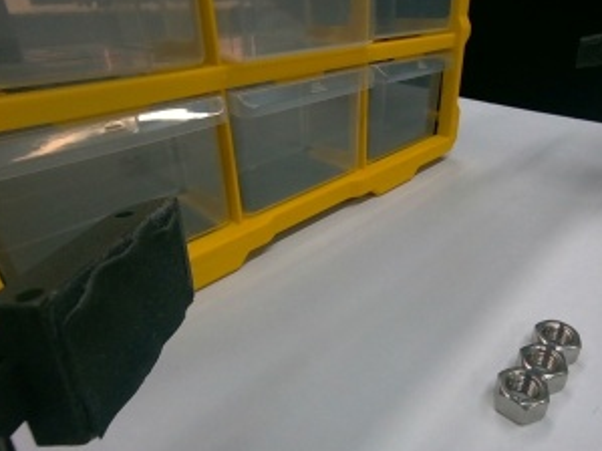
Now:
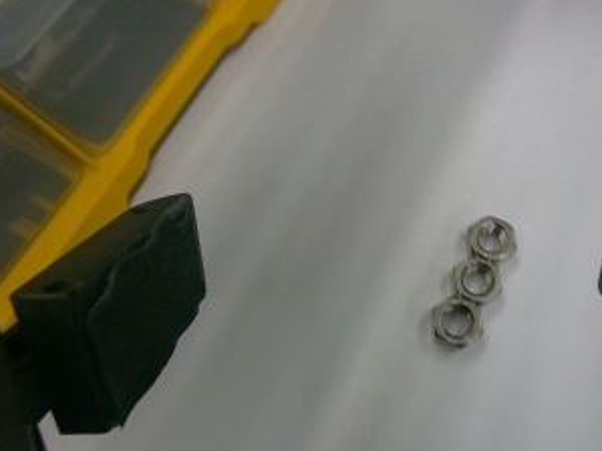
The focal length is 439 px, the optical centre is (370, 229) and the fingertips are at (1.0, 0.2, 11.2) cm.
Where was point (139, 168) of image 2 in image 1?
[265, 238]
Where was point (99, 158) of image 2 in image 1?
[245, 218]
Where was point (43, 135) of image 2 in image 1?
[227, 188]
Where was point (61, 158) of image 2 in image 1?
[223, 207]
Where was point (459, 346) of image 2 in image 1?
[524, 414]
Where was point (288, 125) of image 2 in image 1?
[385, 246]
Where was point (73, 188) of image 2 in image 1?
[216, 229]
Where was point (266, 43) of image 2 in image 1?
[378, 206]
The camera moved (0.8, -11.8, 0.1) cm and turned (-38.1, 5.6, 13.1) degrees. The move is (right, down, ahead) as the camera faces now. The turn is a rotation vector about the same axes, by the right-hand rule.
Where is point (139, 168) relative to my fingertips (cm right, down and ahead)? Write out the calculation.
Same point in image 1: (265, 238)
Lens distortion: small
Without the rotation = (265, 238) rotated by (38.1, -5.6, -13.1) degrees = (153, -63)
Disparity in y = -63 − 168 = -231 px
Pixels from centre = -63 − 229 = -292 px
Depth = (focal length × move down − pixels from centre × move ahead) / disparity = (439 × (-11.8) − (-292) × 0.1) / (-231) = (-5180.2 − (-29.2)) / (-231) = -5151 / (-231) = 22.3 cm
Right of the camera = (x − centre x) × depth / focal length = (139 − 370) × 22.3 / 439 = -11.7 cm
Down from the camera = (y − centre y) × depth / focal length = (168 − 229) × 22.3 / 439 = -3.1 cm
Offset = (right, down, depth) − fingertips = (-11.7, -3.1, 22.3) − (1.0, 0.2, 11.2) = (-12.7, -3.3, 11.1) cm
Between the fingers? no
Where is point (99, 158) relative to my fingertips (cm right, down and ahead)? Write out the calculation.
Same point in image 1: (245, 218)
Lens distortion: small
Without the rotation = (245, 218) rotated by (38.1, -5.6, -13.1) degrees = (115, -88)
Disparity in y = -88 − 158 = -246 px
Pixels from centre = -88 − 229 = -317 px
Depth = (focal length × move down − pixels from centre × move ahead) / disparity = (439 × (-11.8) − (-317) × 0.1) / (-246) = (-5180.2 − (-31.7)) / (-246) = -5148.5 / (-246) = 20.9 cm
Right of the camera ≈ -13.1 cm
Down from the camera ≈ -3.5 cm
Offset = (right, down, depth) − fingertips = (-13.1, -3.5, 20.9) − (1.0, 0.2, 11.2) = (-14.1, -3.7, 9.7) cm
Between the fingers? no
